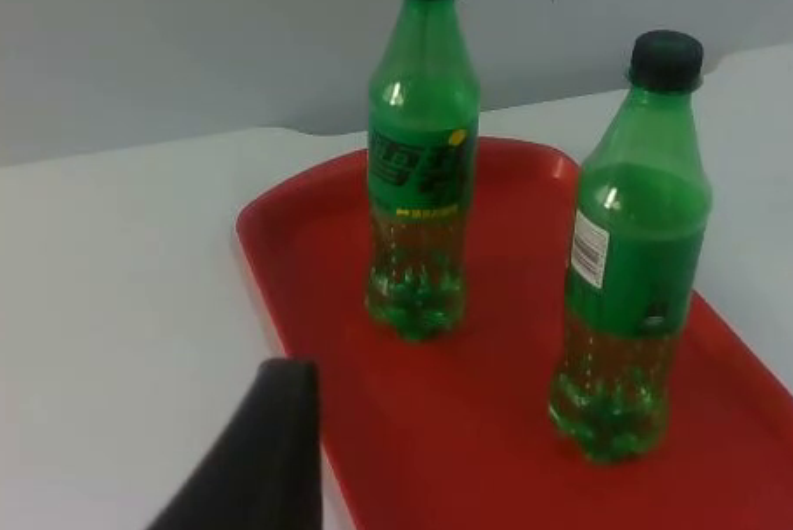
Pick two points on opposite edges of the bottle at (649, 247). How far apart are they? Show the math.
True size ≈ 5.6 cm
Opposite edges: (573, 237), (697, 254)
Size in pixels = √((697 − 573)² + (254 − 237)²) = 125 px
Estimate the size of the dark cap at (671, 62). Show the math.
True size ≈ 2.8 cm
Opposite edges: (633, 57), (700, 66)
Size in pixels = √((700 − 633)² + (66 − 57)²) = 68 px
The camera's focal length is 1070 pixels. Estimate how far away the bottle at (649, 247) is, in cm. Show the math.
Distance from the camera = focal length × true size ÷ size in pixels = 1070 × 5.6 ÷ 125 = 47.9 cm
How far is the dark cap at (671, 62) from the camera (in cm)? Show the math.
Distance from the camera = focal length × true size ÷ size in pixels = 1070 × 2.8 ÷ 68 = 44.1 cm
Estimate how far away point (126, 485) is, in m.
0.559
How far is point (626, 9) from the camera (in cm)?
89.1
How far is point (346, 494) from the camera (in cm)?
53.9
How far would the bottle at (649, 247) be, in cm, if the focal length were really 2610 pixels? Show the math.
Distance from the camera = focal length × true size ÷ size in pixels = 2610 × 5.6 ÷ 125 = 116.9 cm
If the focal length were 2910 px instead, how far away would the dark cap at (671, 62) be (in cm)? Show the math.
Distance from the camera = focal length × true size ÷ size in pixels = 2910 × 2.8 ÷ 68 = 119.8 cm
